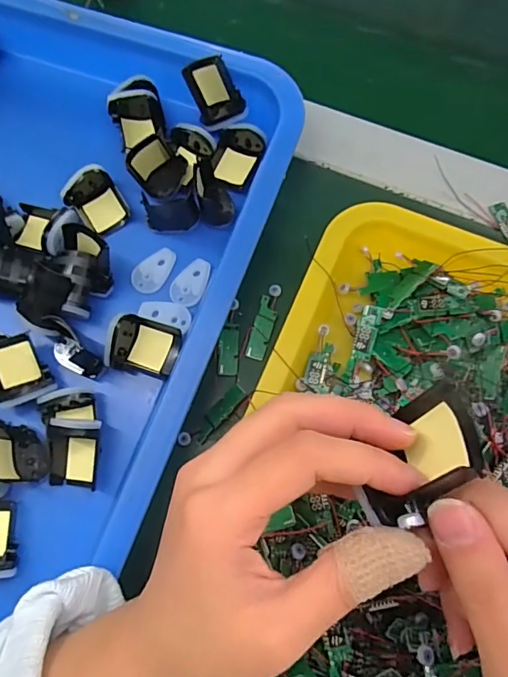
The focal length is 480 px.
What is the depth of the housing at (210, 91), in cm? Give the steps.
Endpoints: (200, 59), (226, 122)
Actual span ≈ 4.8 cm
Span in pixels = √((226 − 200)² + (122 − 59)²) = 68 px
Distance from the camera = focal length × actual span ÷ span in pixels = 480 × 4.8 ÷ 68 = 33.9 cm
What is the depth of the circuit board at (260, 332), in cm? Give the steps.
Endpoints: (269, 297), (251, 359)
Actual span ≈ 4.3 cm
Span in pixels = √((269 − 251)² + (359 − 297)²) = 65 px
Distance from the camera = focal length × actual span ÷ span in pixels = 480 × 4.3 ÷ 65 = 31.8 cm
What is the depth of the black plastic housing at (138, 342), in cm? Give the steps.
Endpoints: (108, 337), (178, 354)
Actual span ≈ 4.7 cm
Span in pixels = √((178 − 108)² + (354 − 337)²) = 72 px
Distance from the camera = focal length × actual span ÷ span in pixels = 480 × 4.7 ÷ 72 = 31.3 cm
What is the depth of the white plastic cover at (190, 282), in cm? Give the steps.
Endpoints: (200, 258), (180, 304)
Actual span ≈ 3.4 cm
Span in pixels = √((200 − 180)² + (304 − 258)²) = 50 px
Distance from the camera = focal length × actual span ÷ span in pixels = 480 × 3.4 ÷ 50 = 32.6 cm
